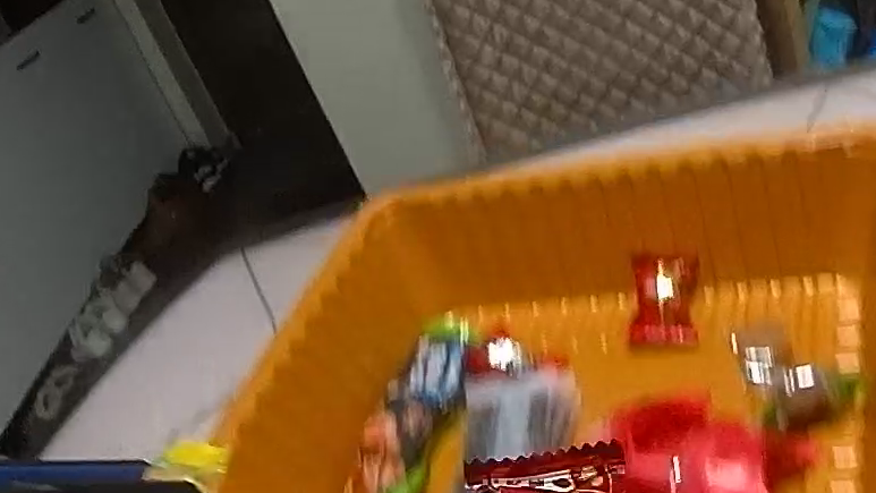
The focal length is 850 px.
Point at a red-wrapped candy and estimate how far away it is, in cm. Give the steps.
Pixel: (665, 277)
Edge pixels: (663, 346), (664, 255)
Apparent span = √((664 - 663)² + (346 - 255)²) = 91 px
Actual span ≈ 4.2 cm
Distance = focal length × actual span / apparent span = 850 × 4.2 / 91 = 39.2 cm
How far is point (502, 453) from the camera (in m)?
0.325
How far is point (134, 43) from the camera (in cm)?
268.3
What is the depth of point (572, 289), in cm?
42.1
